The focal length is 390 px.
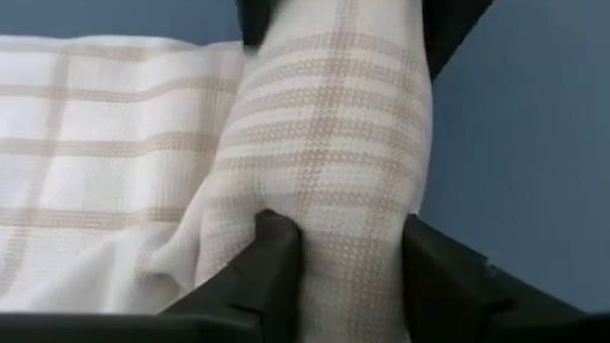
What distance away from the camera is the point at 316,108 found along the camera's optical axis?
103 mm

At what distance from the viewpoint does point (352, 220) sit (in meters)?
0.094

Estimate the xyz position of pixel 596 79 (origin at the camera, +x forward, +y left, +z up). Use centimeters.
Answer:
(14.5, -10.9, 3.4)

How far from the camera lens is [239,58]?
149 mm

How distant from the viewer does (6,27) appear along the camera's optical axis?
0.151 metres

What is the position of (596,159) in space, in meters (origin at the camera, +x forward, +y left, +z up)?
(0.135, -0.102, 0.004)

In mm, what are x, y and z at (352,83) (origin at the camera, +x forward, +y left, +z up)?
(104, -13, 23)

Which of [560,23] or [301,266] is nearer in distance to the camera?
[301,266]

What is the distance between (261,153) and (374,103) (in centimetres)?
3.2

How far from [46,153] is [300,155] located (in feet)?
0.327

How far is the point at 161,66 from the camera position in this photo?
14.9 centimetres

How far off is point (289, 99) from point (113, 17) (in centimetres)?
9.4

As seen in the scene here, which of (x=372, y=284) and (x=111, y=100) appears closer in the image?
(x=372, y=284)

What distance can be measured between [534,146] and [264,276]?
0.113m

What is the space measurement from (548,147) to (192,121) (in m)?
0.126

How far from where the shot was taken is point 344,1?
0.113 metres

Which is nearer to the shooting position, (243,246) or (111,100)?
(243,246)

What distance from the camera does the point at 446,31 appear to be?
122 mm

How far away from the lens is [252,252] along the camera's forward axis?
0.261 feet

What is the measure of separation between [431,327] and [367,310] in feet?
0.058

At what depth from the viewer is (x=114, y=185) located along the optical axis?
0.137 metres
